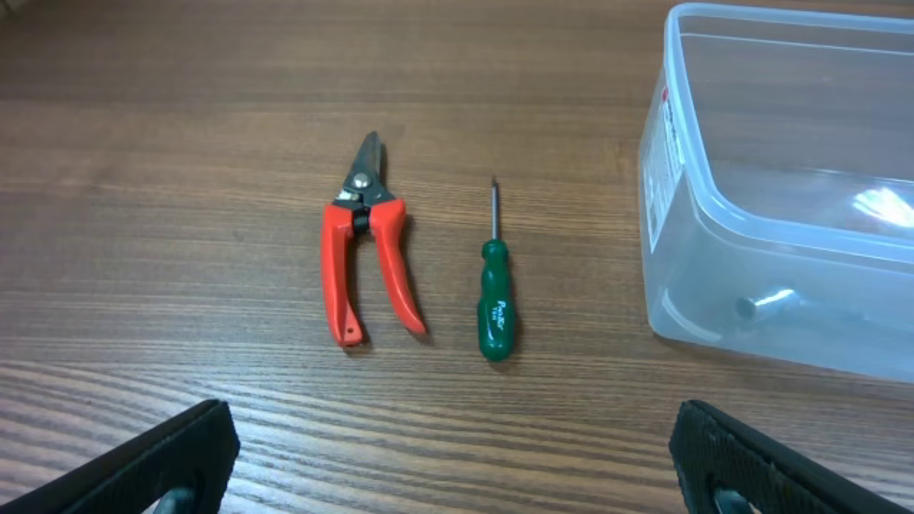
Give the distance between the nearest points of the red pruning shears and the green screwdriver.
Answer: 2.7 cm.
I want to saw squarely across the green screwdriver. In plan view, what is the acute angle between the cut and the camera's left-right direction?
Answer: 2°.
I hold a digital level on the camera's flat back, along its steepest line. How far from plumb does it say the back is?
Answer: 50°.
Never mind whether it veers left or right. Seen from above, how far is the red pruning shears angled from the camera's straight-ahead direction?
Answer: 10°.
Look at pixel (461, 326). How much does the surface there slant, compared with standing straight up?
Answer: 90°.
